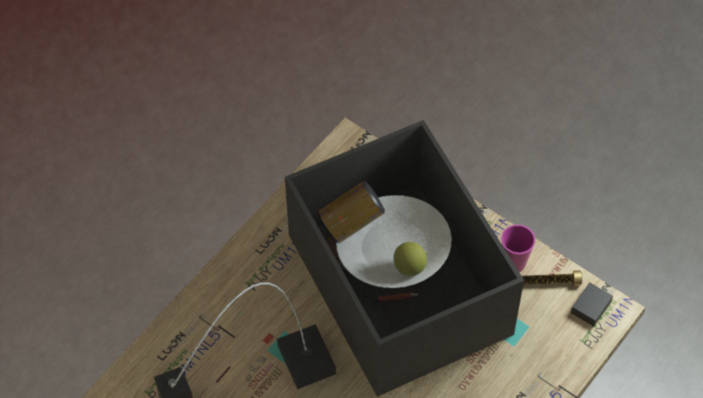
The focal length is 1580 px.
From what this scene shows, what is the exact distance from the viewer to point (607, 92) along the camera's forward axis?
415.1 cm

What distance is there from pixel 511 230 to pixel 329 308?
1.284 feet

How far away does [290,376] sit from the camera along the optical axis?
9.970 feet

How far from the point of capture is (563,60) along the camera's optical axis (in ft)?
13.805

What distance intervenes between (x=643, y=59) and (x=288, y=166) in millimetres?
1001

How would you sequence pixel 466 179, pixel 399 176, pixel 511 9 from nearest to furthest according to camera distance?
pixel 399 176 → pixel 466 179 → pixel 511 9

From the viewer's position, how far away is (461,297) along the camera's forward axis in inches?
123.09

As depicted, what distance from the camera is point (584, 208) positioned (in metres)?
3.962

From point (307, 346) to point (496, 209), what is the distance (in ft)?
3.479

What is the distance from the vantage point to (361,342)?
295.3 cm

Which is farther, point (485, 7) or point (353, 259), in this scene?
point (485, 7)

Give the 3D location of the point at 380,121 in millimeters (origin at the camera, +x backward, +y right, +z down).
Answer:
(-4104, 74, -202)

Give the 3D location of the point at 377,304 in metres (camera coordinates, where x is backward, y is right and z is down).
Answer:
(-3.118, 0.052, 0.209)

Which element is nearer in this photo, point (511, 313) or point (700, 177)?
point (511, 313)

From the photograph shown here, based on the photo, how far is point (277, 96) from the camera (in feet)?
13.606

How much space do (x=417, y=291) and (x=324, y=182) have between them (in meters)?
0.287

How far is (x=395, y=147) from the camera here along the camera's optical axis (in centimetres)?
310.3

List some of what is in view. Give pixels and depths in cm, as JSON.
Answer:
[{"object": "pen", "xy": [395, 297], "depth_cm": 311.6}, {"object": "plate", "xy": [390, 233], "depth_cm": 305.4}]
